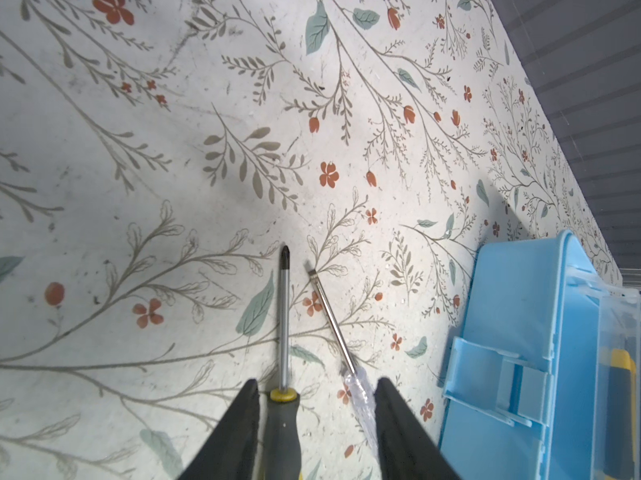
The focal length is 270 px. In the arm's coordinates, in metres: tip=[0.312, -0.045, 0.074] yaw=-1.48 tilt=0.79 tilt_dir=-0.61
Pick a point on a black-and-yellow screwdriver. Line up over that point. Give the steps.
Black-and-yellow screwdriver: pixel (282, 461)
Spot straight below the gripper: (250, 352)
Gap right in the image ≈ 0.013 m
Gap up in the image ≈ -0.047 m
Image right, in the arm's axes = (cos(yaw), sin(yaw)) = (cos(-1.48), sin(-1.48)) = (0.091, -0.996)
Image up, in the arm's axes = (-sin(yaw), cos(yaw)) = (0.996, 0.091)
Move = gap right × image right + gap up × image up = 0.013 × (0.091, -0.996) + (-0.047) × (0.996, 0.091) = (-0.046, -0.017) m
Target = tip + move = (0.312, -0.045) + (-0.046, -0.017) = (0.266, -0.062) m
Distance to move = √((-0.046)² + (-0.017)²) = 0.049 m
Lined up already (within 0.02 m)? 0.049 ≥ 0.02, so no
